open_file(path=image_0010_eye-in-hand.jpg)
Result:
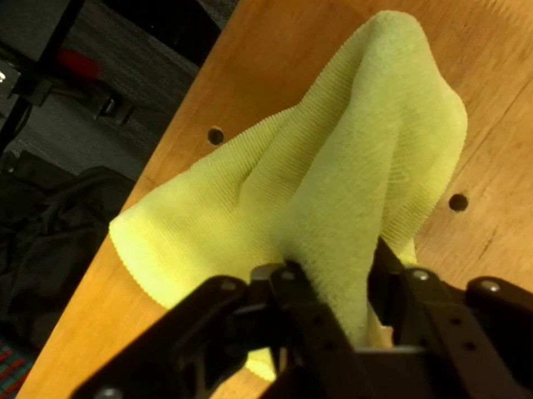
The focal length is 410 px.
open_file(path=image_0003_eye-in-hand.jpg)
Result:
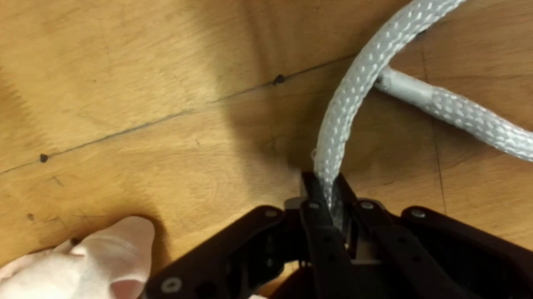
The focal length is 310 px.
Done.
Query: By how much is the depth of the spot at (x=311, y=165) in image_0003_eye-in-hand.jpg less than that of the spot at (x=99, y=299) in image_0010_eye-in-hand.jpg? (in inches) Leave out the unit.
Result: 2.9
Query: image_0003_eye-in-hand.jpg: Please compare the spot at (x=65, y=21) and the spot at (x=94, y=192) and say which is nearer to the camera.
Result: spot at (x=65, y=21)
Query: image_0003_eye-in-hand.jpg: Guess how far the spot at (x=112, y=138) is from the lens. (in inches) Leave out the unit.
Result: 6.8
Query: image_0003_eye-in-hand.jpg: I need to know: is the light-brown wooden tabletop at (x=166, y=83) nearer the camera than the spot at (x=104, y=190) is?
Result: Yes
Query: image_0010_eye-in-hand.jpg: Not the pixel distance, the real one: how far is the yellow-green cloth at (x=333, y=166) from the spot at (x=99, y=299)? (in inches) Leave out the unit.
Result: 7.0
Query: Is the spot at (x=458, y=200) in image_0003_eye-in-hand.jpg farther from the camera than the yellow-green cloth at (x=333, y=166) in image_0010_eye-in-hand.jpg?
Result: Yes
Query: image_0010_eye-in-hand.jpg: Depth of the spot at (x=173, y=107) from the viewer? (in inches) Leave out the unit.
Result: 42.6
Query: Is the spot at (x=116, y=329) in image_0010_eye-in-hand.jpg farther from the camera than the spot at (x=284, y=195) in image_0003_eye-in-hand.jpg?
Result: Yes
